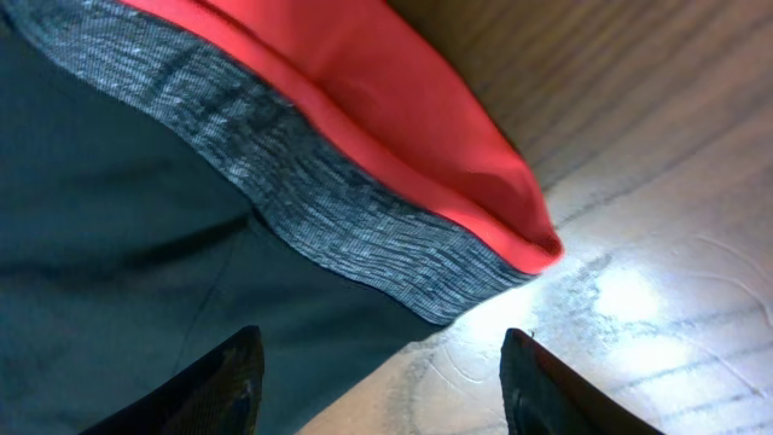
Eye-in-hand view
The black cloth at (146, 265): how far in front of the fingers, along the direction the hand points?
6.8 cm
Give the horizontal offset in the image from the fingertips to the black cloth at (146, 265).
left: 10.0 cm
